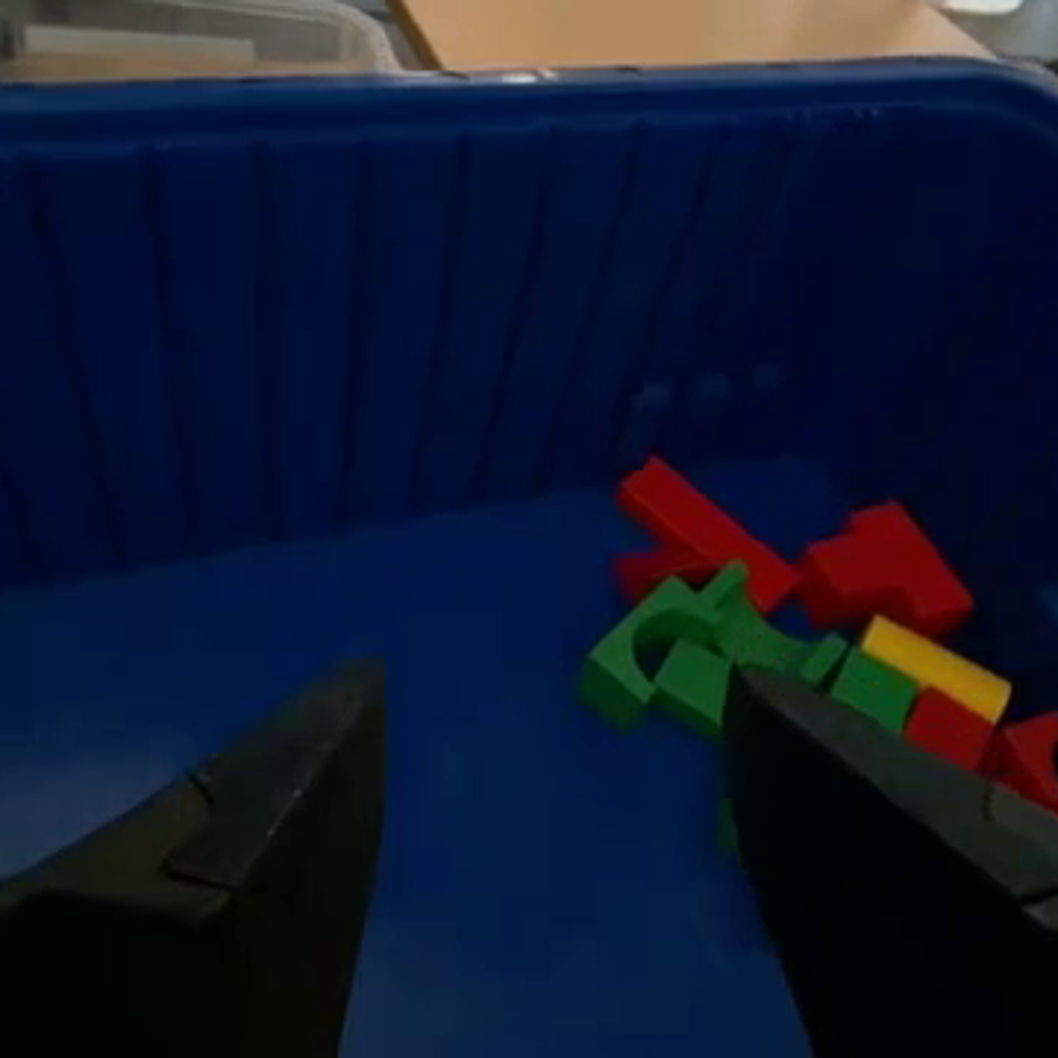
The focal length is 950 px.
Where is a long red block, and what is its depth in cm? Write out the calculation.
Pixel: (662, 501)
Endpoints: (629, 477), (779, 601)
Apparent size = √((779 - 629)² + (601 - 477)²) = 195 px
Real size ≈ 8.9 cm
Distance from the camera = focal length × real size / apparent size = 950 × 8.9 / 195 = 43.4 cm
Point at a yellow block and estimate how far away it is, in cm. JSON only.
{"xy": [897, 645], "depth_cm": 40.3}
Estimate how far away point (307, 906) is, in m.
0.073
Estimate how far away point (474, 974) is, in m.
0.324
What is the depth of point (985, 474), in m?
0.410
